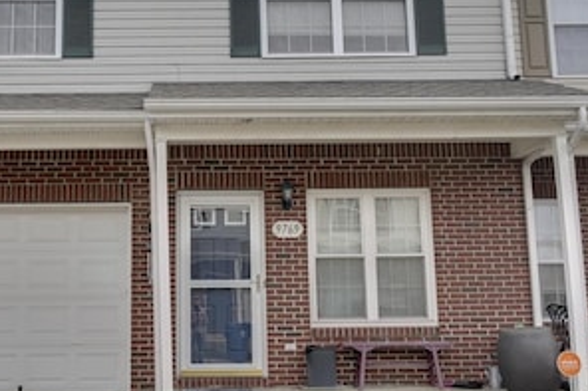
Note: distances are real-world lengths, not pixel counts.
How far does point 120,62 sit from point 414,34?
355 cm

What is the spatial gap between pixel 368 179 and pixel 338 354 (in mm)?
2015

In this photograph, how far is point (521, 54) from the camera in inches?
344

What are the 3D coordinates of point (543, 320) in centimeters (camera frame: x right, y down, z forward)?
(282, 144, 815)

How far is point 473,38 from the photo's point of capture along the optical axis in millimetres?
8390

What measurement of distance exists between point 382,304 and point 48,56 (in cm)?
487

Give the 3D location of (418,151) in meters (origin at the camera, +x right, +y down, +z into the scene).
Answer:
(1.41, -0.51, 8.05)

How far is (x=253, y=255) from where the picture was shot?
7587 mm

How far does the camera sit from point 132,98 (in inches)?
280

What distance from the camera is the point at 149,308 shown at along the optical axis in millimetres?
7329

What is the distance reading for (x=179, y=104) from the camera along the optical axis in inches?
242

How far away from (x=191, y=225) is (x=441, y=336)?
3088mm

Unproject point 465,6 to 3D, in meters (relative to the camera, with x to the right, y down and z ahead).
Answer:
(2.04, -2.30, 8.41)

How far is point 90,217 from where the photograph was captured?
7.44m

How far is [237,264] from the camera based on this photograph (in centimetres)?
758

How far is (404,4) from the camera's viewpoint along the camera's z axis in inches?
329

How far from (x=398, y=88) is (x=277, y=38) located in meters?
1.69

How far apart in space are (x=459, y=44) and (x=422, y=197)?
1.93 m
